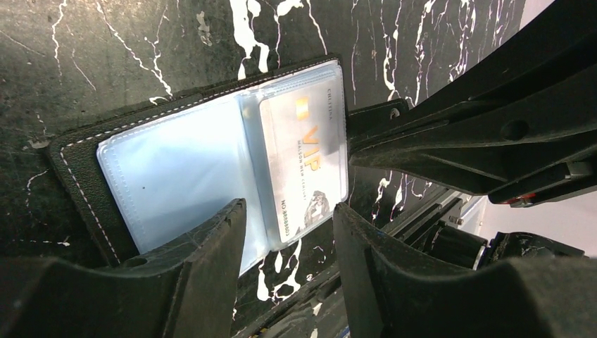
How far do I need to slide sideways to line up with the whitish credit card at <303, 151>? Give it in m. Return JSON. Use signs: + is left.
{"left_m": -0.008}
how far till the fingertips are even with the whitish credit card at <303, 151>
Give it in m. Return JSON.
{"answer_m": 0.036}
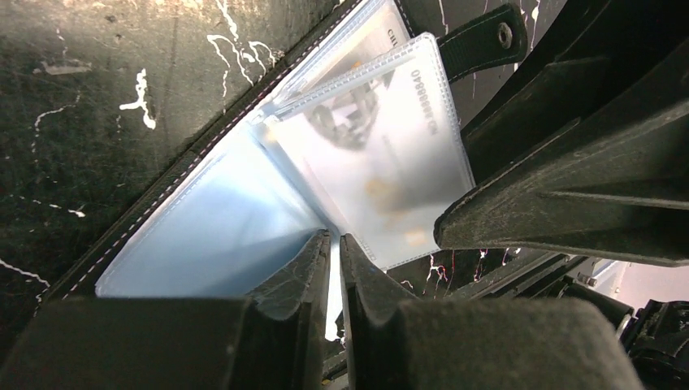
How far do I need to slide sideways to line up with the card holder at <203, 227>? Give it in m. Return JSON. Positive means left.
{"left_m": 0.043}
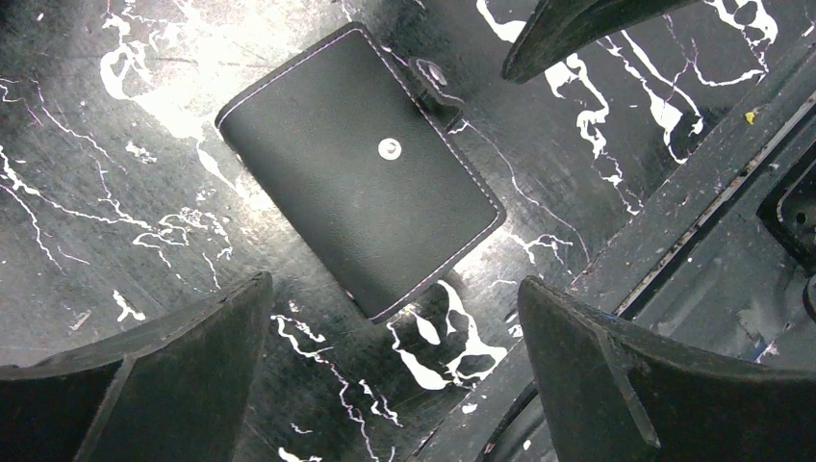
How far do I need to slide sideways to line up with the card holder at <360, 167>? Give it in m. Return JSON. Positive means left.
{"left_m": 0.013}
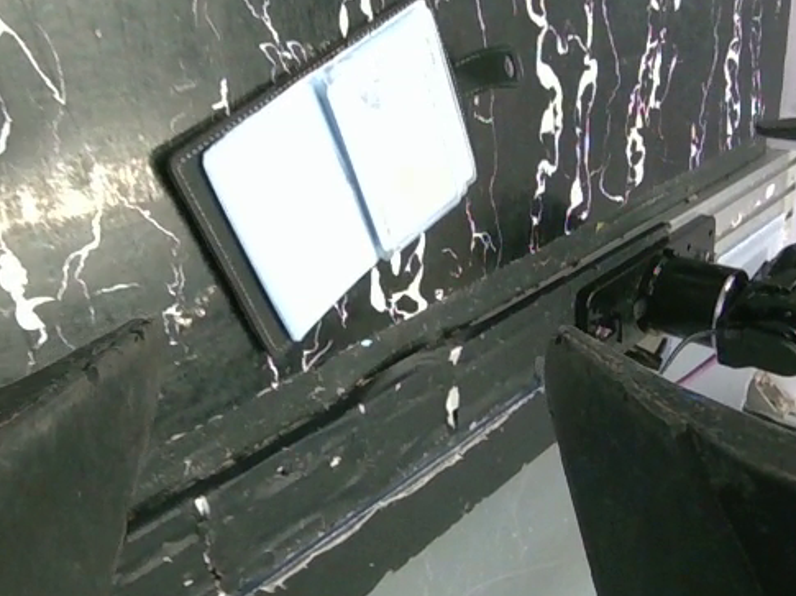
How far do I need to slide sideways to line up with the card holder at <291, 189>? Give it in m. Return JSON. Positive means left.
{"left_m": 0.027}
